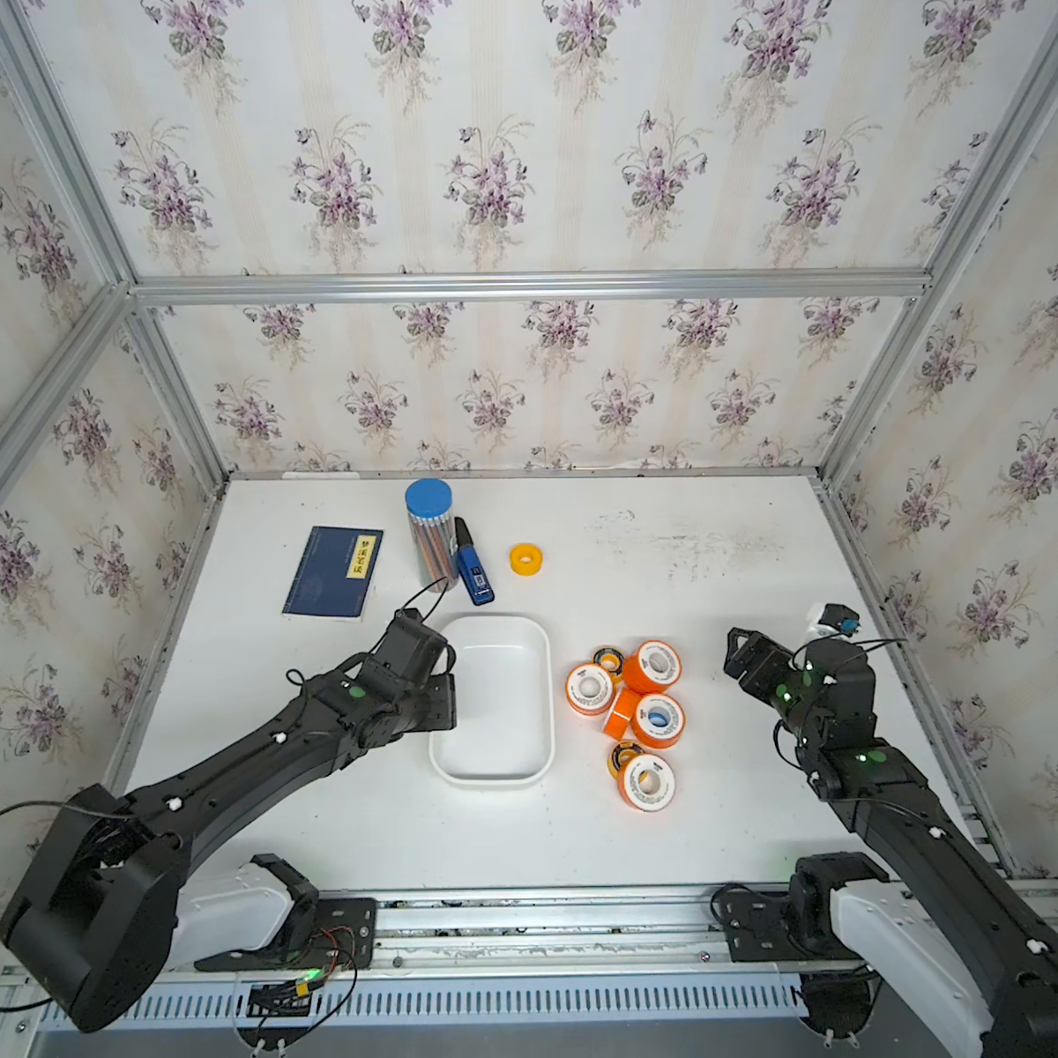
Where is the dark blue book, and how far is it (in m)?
(338, 564), 1.087 m
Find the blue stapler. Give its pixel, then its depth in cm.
(476, 581), 103.0 cm
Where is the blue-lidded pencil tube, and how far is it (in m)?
(430, 501), 0.936 m
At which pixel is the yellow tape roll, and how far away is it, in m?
(525, 560), 1.100 m
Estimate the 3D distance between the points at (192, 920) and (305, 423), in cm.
86.6
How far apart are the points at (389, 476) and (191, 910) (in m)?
0.860
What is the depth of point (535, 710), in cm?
93.1
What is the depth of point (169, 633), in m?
1.066
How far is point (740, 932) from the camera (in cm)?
74.3
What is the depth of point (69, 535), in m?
0.865
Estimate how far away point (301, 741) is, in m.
0.542
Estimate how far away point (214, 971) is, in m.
0.721
